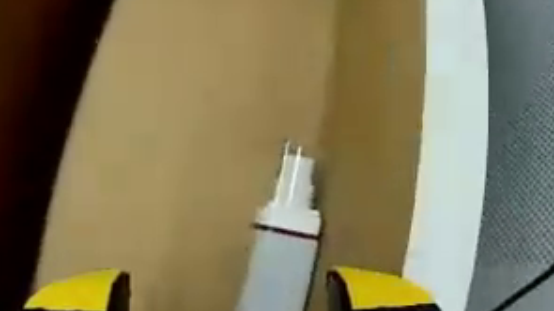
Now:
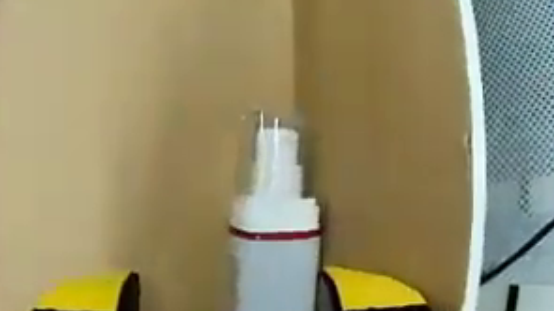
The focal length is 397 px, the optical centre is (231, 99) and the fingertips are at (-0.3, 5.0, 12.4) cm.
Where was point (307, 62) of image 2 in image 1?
[331, 111]
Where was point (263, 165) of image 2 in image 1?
[284, 182]
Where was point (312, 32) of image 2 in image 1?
[340, 87]
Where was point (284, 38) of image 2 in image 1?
[318, 90]
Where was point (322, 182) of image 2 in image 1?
[325, 202]
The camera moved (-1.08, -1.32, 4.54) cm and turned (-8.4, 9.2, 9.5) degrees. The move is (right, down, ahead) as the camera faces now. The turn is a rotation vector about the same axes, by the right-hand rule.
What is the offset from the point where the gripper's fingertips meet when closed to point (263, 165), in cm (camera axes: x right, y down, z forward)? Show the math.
Same point in image 1: (284, 182)
Lens distortion: small
Without the rotation = (284, 182) rotated by (8.4, -9.2, -9.5) degrees = (228, 118)
Disparity in y = 118 - 165 = -47 px
Pixels from centre = 118 - 99 = 19 px
Depth = (focal length * move down - pixels from centre * move ahead) / disparity = (397 * (-1.32) - 19 * 4.54) / (-47) = (-524.04 - 86.26) / (-47) = -610.3 / (-47) = 13.0 cm
Right of the camera = (x - centre x) * depth / focal length = (263 - 231) * 13.0 / 397 = 1.0 cm
Down from the camera = (y - centre y) * depth / focal length = (165 - 99) * 13.0 / 397 = 2.2 cm
Offset = (right, down, depth) - fingertips = (1.0, 2.2, 13.0) - (-0.3, 5.0, 12.4) = (1.3, -2.8, 0.6) cm
Would closing now pinch that exact spot? no
